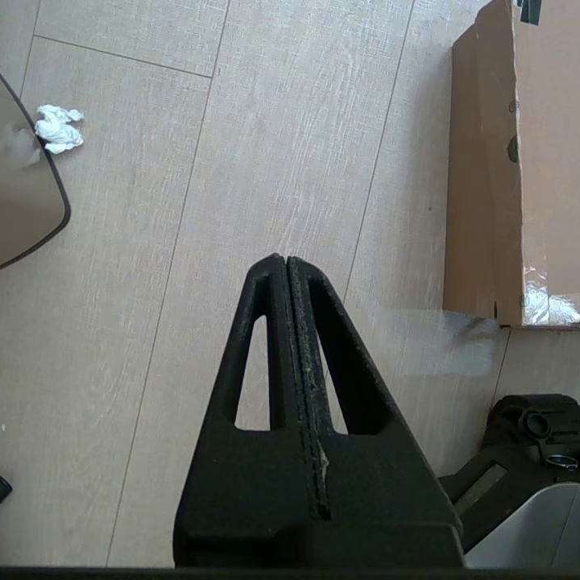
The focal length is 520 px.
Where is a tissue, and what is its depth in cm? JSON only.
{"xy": [55, 130], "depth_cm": 62.8}
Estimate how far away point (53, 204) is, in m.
0.592
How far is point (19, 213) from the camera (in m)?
0.511
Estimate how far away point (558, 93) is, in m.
0.492
